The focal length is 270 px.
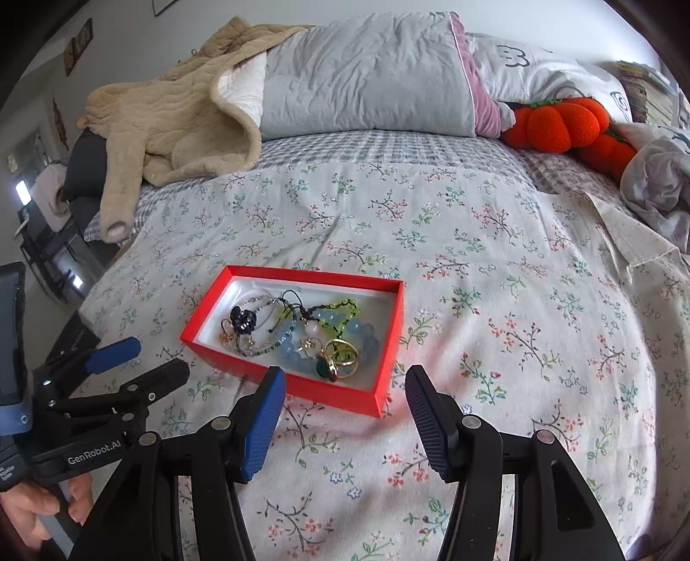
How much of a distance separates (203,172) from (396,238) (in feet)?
1.574

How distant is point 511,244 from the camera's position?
302 mm

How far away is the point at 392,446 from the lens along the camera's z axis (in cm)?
17.2

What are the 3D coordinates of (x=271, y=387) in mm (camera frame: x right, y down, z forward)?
(-30, 33, 99)

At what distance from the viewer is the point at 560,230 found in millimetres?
292

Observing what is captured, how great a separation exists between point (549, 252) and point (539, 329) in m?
0.153

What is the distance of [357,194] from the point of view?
38.4 cm

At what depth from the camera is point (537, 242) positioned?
11.55 inches

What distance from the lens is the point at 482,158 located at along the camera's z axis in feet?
1.349

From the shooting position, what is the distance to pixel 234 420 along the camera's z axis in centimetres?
7.7

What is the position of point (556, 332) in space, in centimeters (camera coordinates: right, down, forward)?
(20.8, 2.8, 20.2)

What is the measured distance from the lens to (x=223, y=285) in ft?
0.814

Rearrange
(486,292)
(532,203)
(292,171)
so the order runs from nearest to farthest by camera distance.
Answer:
(486,292)
(532,203)
(292,171)

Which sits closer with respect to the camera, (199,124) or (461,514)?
(461,514)

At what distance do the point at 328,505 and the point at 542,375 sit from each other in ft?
0.672

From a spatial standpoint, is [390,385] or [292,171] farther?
[292,171]

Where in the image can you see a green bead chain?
(332, 309)

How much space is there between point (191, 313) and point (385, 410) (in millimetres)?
249
